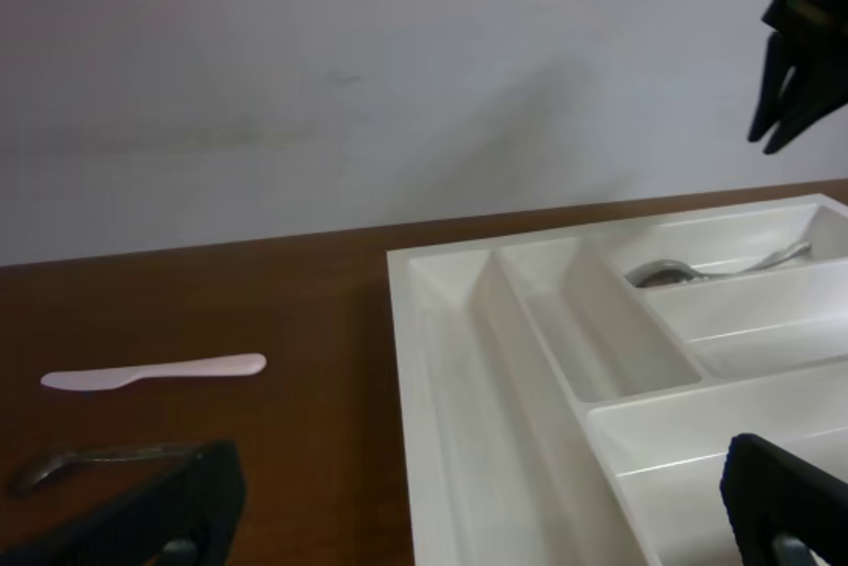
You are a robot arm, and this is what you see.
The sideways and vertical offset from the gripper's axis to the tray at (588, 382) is 7.1cm right and 14.9cm down.
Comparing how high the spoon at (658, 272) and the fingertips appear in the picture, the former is higher.
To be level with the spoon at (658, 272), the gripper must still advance 35.3cm.
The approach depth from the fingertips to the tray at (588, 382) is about 22.3cm.
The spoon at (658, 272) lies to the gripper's right.
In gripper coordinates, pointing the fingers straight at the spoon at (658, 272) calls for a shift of 15.7cm right and 12.4cm down.
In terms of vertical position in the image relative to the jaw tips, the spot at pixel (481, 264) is further up.
